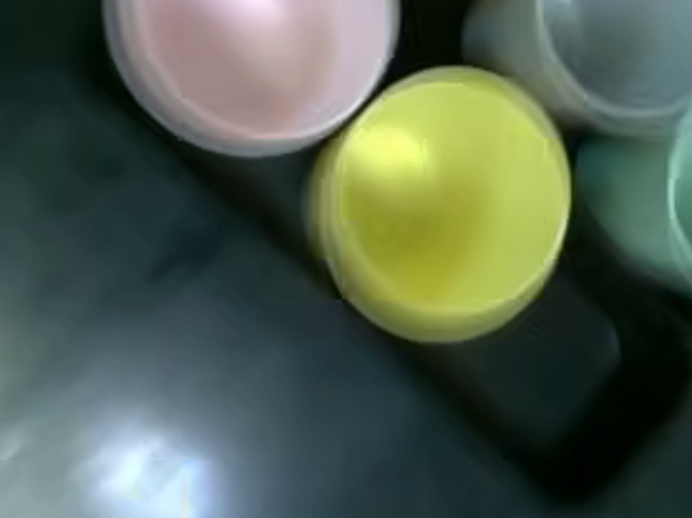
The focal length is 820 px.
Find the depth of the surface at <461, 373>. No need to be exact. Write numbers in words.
Fourteen inches

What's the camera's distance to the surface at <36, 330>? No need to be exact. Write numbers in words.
Twelve inches

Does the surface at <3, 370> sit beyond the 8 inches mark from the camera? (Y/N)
Y

